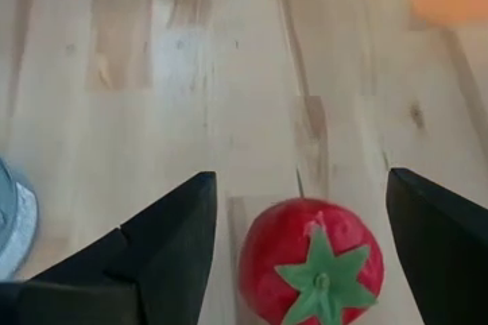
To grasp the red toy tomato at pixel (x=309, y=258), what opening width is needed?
61 mm.
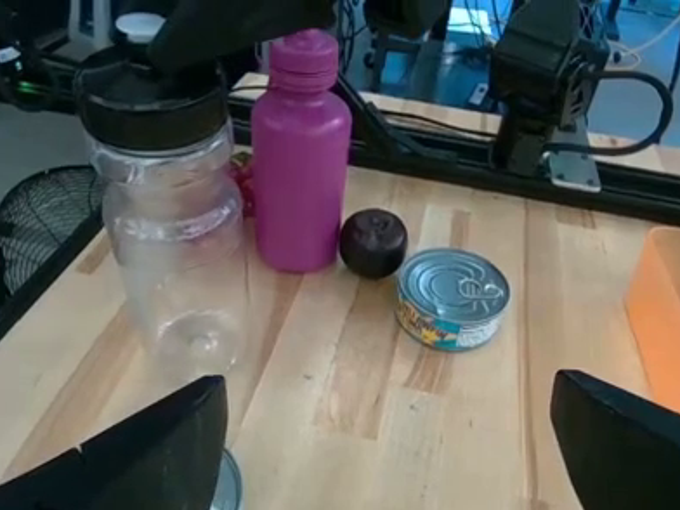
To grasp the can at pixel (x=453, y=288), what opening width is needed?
81 mm.
